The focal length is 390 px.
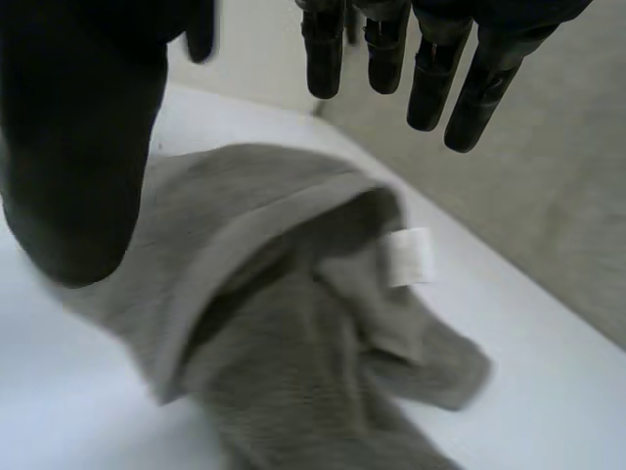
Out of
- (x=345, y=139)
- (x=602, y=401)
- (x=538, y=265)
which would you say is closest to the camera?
(x=602, y=401)

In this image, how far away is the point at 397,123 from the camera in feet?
2.705

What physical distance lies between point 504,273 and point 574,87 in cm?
30.9

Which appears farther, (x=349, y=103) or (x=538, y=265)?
(x=349, y=103)

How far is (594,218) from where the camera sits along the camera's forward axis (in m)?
0.580

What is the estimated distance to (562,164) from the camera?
60.7 cm

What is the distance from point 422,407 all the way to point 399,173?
0.545 meters

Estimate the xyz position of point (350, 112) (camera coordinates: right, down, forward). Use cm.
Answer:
(9.8, -28.4, 91.6)

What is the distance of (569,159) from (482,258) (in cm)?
20.4

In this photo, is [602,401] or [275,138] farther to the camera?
[275,138]

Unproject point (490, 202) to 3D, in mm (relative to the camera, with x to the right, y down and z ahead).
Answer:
(325, -53, 691)

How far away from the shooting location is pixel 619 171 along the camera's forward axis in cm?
55.7

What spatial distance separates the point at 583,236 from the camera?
59.1 centimetres

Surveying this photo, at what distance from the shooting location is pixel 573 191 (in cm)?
59.9

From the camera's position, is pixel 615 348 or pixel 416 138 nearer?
pixel 615 348

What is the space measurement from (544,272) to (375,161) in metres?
0.396

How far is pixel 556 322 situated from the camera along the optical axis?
560mm

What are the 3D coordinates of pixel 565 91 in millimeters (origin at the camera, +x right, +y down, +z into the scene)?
(403, -221, 600)

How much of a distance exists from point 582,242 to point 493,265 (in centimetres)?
13.3

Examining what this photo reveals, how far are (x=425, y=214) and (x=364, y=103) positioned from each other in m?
0.332

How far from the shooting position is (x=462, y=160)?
0.724m

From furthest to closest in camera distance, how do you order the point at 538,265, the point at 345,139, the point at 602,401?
1. the point at 345,139
2. the point at 538,265
3. the point at 602,401

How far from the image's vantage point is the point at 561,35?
0.602m
